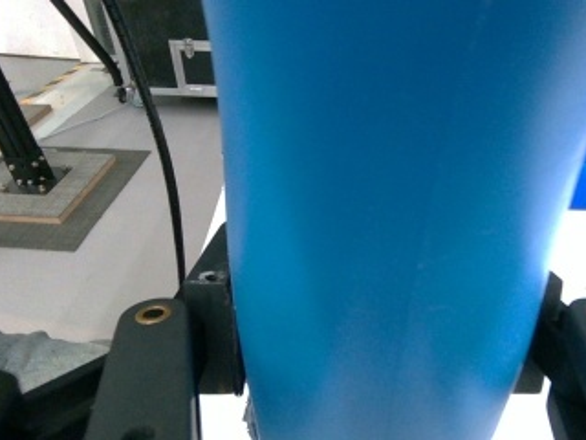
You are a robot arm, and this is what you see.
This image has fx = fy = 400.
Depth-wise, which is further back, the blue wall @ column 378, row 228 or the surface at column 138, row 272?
The surface at column 138, row 272

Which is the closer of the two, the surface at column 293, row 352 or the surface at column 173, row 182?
The surface at column 293, row 352

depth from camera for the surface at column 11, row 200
Approximately 57 in

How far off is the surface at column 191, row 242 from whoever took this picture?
Approximately 50 in

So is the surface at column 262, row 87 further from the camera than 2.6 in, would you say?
No

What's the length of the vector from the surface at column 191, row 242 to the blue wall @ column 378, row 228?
Approximately 50 in

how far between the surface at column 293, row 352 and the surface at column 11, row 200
Approximately 67 in

